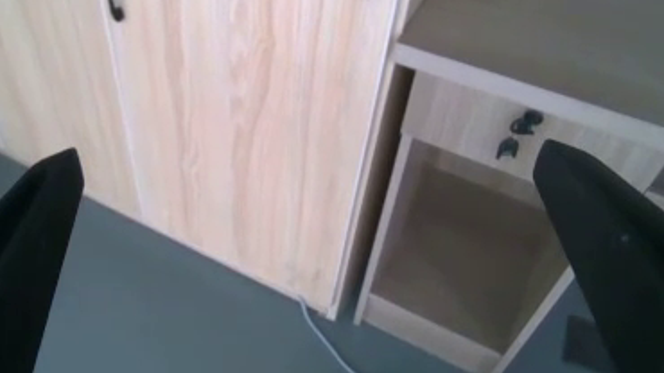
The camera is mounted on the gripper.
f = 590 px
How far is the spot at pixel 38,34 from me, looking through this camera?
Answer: It's about 84.5 cm away.
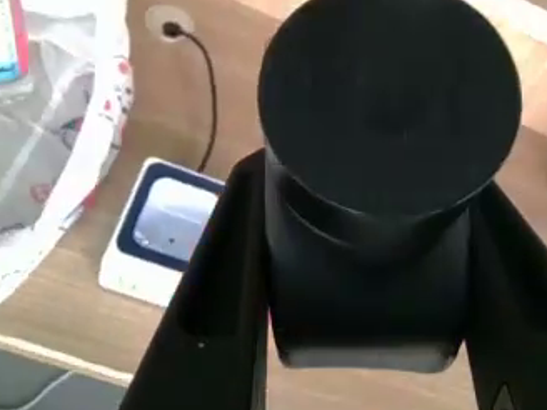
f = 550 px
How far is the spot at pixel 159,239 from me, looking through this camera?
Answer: It's about 50.0 cm away.
